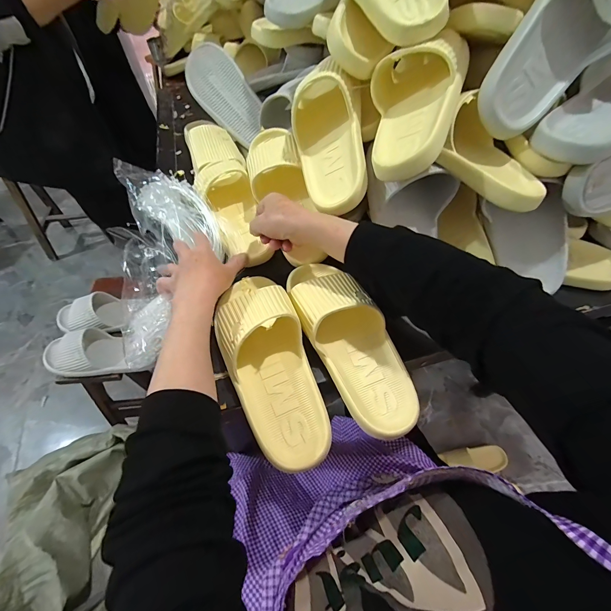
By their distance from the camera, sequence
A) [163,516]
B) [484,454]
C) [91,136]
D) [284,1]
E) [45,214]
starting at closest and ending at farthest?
[163,516] < [284,1] < [91,136] < [484,454] < [45,214]

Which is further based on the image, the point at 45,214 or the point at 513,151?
the point at 45,214

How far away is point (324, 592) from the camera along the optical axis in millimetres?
230

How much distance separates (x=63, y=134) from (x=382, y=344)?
0.934 meters

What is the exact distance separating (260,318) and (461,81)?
1.210ft

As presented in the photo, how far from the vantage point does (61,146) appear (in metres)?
0.783

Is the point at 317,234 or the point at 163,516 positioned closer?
the point at 163,516

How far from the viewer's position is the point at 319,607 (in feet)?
0.718

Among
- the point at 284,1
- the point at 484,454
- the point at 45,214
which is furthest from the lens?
the point at 45,214

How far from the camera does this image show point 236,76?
628 mm

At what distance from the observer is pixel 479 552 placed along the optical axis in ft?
0.639

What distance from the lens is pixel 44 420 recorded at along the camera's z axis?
4.122 feet

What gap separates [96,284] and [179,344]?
856 millimetres

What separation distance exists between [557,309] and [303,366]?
0.253m

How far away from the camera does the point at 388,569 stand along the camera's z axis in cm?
23.1

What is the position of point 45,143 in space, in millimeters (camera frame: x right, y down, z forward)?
(-673, -419, 777)

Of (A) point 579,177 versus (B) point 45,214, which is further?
(B) point 45,214

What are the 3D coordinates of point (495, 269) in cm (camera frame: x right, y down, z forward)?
(18.5, -3.5, 29.1)

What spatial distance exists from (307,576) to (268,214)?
1.211 ft

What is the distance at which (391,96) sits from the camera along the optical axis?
44.1 centimetres

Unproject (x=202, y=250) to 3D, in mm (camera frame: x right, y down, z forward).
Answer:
(-131, -70, 384)

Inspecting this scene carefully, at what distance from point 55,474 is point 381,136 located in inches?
46.34

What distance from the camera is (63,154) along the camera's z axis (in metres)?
0.806
